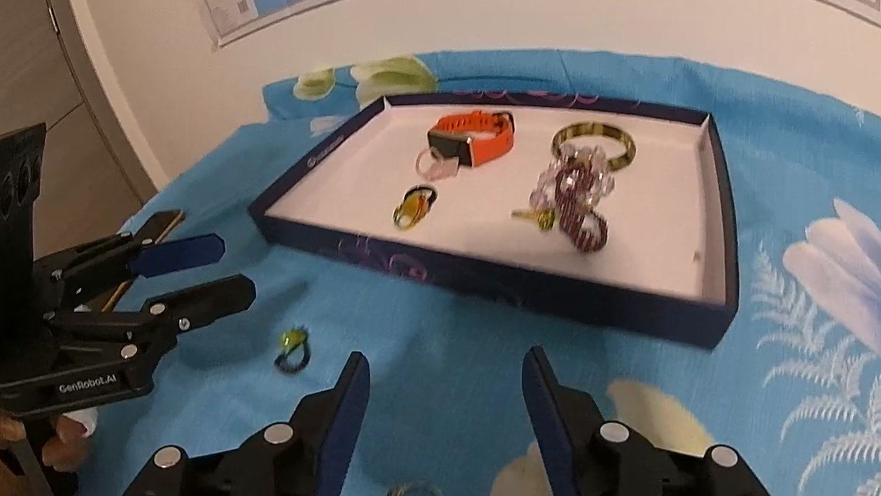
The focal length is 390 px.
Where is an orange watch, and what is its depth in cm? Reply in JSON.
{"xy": [450, 136], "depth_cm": 27.0}
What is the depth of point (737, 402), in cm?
11.9
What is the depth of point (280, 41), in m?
0.478
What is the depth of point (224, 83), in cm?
60.6
